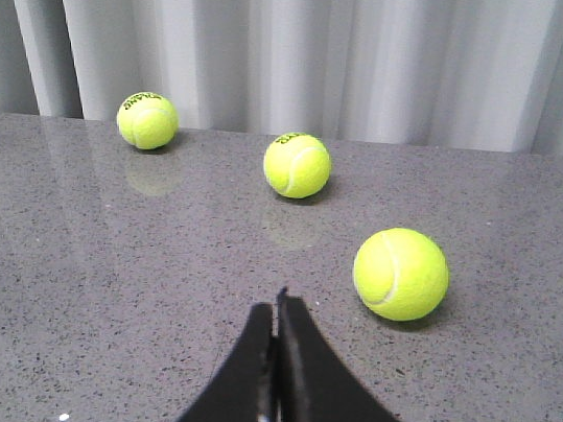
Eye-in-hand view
What's the as-the-crow-flies distance from the spot at <87, 220> to the spot at <140, 196> in cm? A rough figure will do.

Straight line: 6 centimeters.

Is the spot at <556, 9> out past 100 centimeters from the camera?

Nope.

Is the spot at <87, 220> farther from the camera than the spot at <103, 292>, or is it the other way around?

It would be the spot at <87, 220>.

how far apart the spot at <103, 292> and the spot at <468, 41>
[cm] A rough figure will do.

They're about 50 centimeters apart.

For this photo, is the spot at <490, 284> or the spot at <431, 142> closer to the camera?

Looks like the spot at <490, 284>.

the spot at <468, 41> further than 40 centimeters from cam

Yep.

From this vantage point, how far off is the spot at <140, 196> in cm? A rough figure will do.

About 52 centimeters from the camera.

how far the spot at <490, 284> from the spot at <431, 142>
[cm] A rough figure will do.

roughly 31 centimeters

